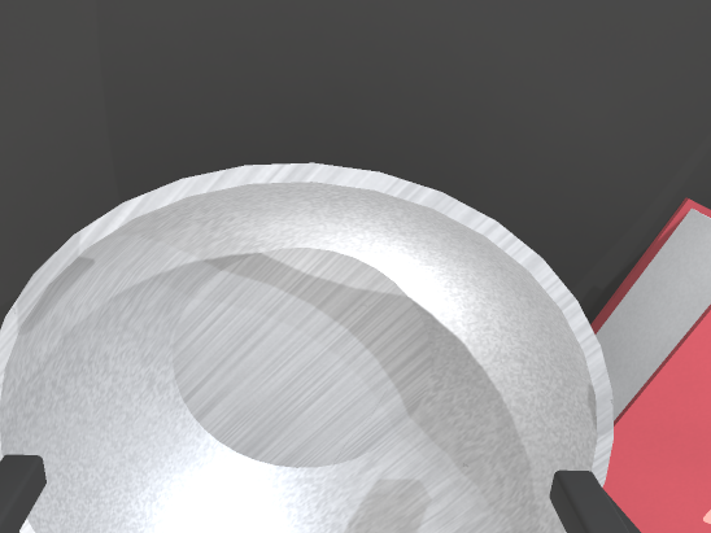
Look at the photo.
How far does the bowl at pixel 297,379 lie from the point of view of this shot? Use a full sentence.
The distance from the camera to the bowl at pixel 297,379 is 0.148 m.
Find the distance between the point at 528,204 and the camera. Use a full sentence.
From the look of it, the point at 528,204 is 0.137 m from the camera.
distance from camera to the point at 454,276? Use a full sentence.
From the viewpoint of this photo, the point at 454,276 is 0.127 m away.
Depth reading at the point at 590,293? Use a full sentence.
The depth at the point at 590,293 is 0.147 m.
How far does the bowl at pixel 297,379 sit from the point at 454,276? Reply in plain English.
Straight-line distance, the point at 454,276 to the bowl at pixel 297,379: 0.048 m.
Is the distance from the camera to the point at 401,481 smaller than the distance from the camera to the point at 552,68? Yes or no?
No.
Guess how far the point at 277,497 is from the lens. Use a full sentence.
Along the camera's viewing axis, the point at 277,497 is 0.156 m out.
